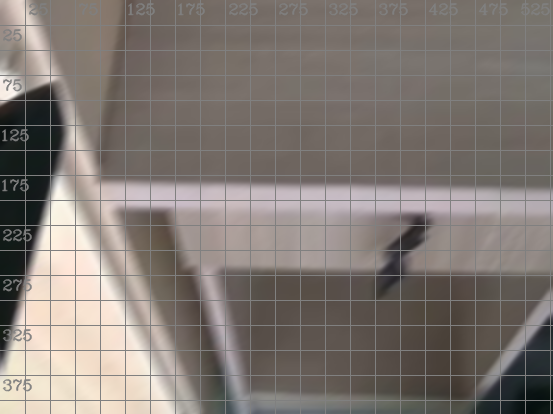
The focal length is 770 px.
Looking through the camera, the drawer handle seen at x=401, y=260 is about 45.3 centimetres away.
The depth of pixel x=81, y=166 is 39.2 centimetres.
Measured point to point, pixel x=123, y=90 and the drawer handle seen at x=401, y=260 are 18.5 centimetres apart.
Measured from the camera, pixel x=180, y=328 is 68.3 centimetres away.
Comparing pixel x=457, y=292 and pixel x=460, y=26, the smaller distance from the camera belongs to pixel x=460, y=26.
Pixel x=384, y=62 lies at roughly 43.8 centimetres from the camera.
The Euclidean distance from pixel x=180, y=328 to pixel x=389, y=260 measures 28.4 centimetres.
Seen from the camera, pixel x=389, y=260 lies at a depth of 45.2 centimetres.
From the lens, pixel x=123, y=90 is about 42.9 centimetres away.
